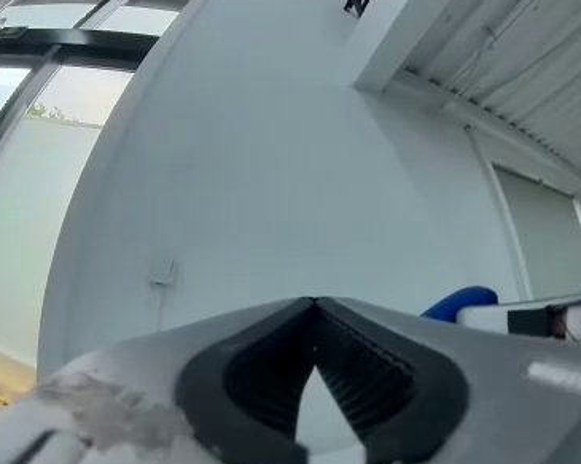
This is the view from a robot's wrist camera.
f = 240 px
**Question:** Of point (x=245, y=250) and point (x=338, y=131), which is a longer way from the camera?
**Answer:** point (x=338, y=131)

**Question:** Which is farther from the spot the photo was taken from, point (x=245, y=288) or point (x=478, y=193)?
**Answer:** point (x=478, y=193)

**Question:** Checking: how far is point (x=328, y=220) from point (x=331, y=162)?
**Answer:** about 267 millimetres

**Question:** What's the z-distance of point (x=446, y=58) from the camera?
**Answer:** about 1127 millimetres

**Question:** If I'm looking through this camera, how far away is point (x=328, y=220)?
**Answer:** about 919 millimetres

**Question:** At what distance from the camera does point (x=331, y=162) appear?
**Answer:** about 997 millimetres

